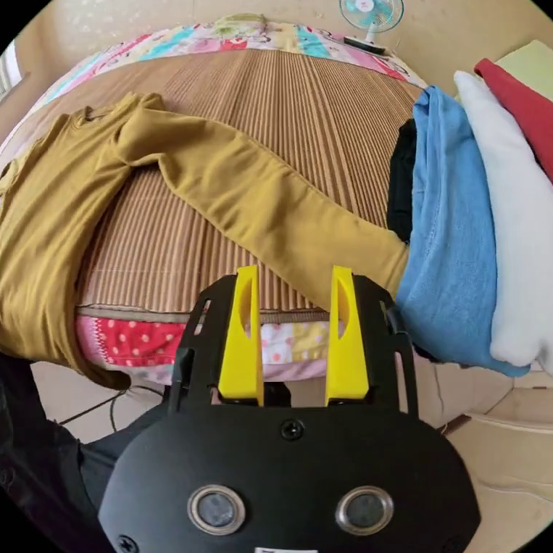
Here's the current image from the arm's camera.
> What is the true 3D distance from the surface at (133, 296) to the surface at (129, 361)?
6.7 cm
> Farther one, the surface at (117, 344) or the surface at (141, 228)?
the surface at (141, 228)
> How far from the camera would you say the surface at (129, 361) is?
16.8 cm
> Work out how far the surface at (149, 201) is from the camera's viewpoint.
21.9 cm
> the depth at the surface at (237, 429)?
4.6 cm
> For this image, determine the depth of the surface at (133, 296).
18.4 cm
